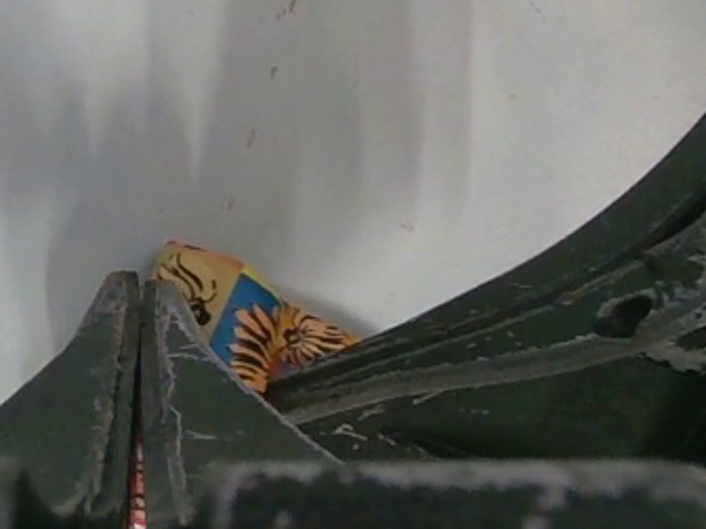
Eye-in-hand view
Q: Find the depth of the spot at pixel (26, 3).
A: 0.147 m
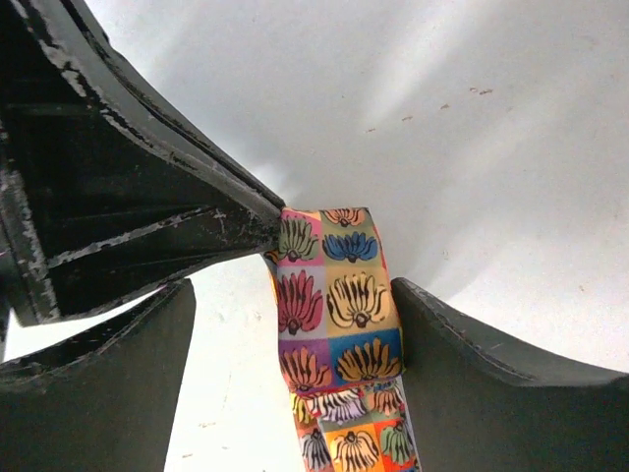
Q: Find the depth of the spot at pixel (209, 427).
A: 0.191 m
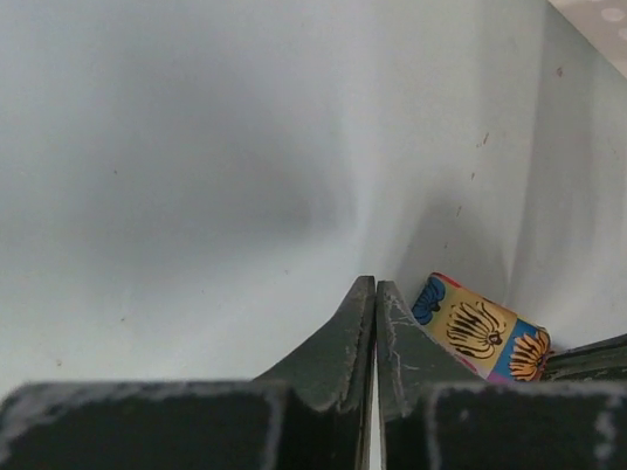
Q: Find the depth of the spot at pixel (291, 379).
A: 0.078 m
